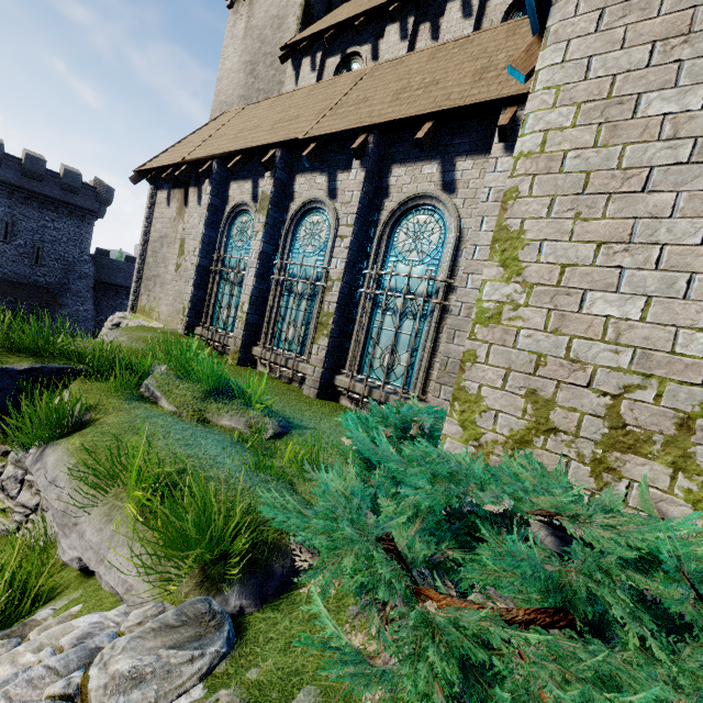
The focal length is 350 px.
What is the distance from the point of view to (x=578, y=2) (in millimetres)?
2975

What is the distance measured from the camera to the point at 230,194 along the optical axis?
436 inches

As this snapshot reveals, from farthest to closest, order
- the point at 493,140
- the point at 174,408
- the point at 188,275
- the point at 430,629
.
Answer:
the point at 188,275
the point at 493,140
the point at 174,408
the point at 430,629

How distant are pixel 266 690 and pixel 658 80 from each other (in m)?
4.88

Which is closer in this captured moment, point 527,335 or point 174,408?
point 527,335

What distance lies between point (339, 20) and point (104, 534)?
54.1 ft

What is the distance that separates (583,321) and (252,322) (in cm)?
825

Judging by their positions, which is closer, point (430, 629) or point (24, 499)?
point (430, 629)

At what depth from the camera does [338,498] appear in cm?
208

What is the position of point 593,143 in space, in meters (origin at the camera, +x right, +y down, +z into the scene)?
(1.96, -1.68, 2.84)

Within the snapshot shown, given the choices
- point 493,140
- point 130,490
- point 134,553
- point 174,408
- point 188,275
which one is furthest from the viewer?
point 188,275

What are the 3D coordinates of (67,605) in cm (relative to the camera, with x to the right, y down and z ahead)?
(-263, 235, 325)

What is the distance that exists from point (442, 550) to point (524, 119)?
11.9 feet

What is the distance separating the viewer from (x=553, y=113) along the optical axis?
303 centimetres

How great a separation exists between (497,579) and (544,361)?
5.84ft

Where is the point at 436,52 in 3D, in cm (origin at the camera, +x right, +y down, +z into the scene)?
(208, -730, 858)

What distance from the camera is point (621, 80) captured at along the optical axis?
9.05 feet

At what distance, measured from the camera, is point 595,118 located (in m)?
2.84

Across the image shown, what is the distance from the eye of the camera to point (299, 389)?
843cm

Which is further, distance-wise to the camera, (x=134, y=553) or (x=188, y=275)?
(x=188, y=275)

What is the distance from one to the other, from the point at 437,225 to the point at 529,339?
4.58 meters

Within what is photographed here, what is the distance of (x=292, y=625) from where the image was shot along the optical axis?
2.52 metres

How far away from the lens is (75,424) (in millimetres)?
4664
